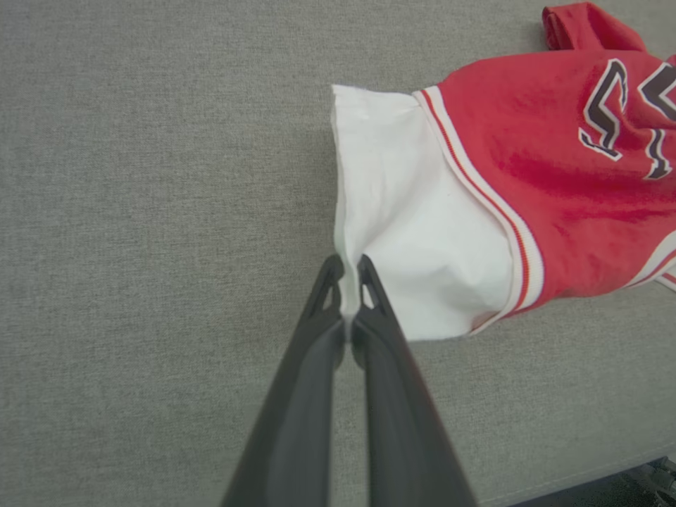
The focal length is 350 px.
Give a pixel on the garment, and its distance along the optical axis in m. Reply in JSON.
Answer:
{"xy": [589, 182], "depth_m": 0.189}

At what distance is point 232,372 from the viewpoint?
171 mm

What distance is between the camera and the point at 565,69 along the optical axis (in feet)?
0.632

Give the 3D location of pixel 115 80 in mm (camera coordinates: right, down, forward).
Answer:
(-127, -98, 186)

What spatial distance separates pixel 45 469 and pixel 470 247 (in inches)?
8.56

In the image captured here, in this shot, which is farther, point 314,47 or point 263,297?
point 314,47

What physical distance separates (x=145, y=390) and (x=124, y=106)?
0.151 m

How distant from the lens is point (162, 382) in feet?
0.539

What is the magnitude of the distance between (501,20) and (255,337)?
0.280 metres

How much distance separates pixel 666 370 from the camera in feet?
0.718

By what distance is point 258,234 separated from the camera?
0.598 feet

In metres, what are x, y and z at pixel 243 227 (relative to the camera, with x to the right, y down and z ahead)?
(-0.050, -0.014, 0.181)

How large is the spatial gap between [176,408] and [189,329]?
38mm

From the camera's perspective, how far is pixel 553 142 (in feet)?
0.611

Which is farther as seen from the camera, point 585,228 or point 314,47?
point 314,47

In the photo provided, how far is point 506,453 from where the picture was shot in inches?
7.67

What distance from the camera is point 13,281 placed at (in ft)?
0.519

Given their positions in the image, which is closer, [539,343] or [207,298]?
[207,298]
